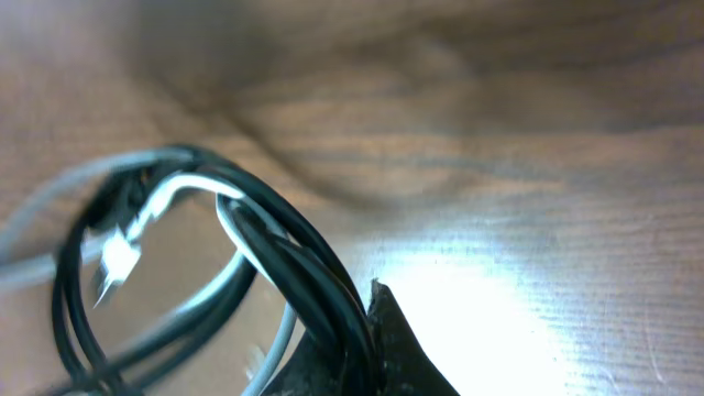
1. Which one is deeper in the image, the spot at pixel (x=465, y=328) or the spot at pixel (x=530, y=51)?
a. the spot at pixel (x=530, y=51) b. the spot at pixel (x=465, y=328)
b.
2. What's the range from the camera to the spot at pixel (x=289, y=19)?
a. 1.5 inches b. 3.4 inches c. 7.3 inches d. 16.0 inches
c.
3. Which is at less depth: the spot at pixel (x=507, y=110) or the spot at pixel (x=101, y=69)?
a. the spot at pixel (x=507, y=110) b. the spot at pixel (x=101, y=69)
a.
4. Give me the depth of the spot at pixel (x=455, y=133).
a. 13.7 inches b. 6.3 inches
b.
